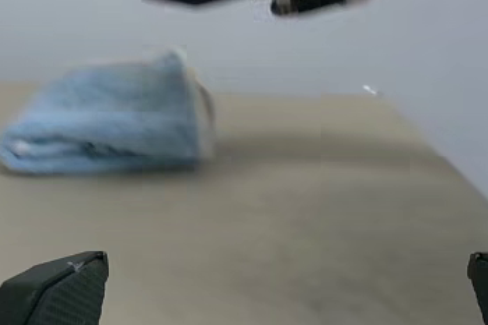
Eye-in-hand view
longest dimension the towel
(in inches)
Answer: 5.5 inches
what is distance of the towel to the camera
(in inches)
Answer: 15.1 inches
